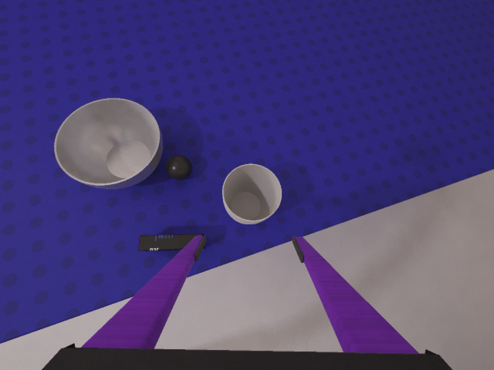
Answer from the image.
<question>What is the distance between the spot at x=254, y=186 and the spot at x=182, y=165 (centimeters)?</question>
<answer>roughly 11.3 centimetres</answer>
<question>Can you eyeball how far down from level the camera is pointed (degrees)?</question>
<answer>roughly 71 deg</answer>
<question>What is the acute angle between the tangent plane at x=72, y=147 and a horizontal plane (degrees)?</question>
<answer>roughly 74 deg</answer>
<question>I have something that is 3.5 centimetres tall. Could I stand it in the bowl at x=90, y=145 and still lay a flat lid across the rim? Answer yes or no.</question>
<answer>yes</answer>
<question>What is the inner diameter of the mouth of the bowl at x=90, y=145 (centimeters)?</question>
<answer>roughly 12.8 centimetres</answer>
